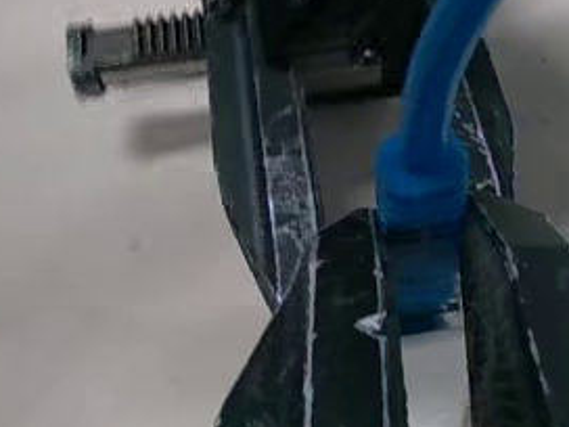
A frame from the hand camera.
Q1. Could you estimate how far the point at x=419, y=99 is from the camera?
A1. about 7.6 cm

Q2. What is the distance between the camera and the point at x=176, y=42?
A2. about 15.0 cm

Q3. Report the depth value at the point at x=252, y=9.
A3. about 13.1 cm

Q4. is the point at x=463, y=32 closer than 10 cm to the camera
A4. yes

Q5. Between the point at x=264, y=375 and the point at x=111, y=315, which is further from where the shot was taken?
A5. the point at x=111, y=315

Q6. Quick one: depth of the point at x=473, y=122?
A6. about 13.1 cm

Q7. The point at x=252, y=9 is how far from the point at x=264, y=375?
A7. about 7.7 cm

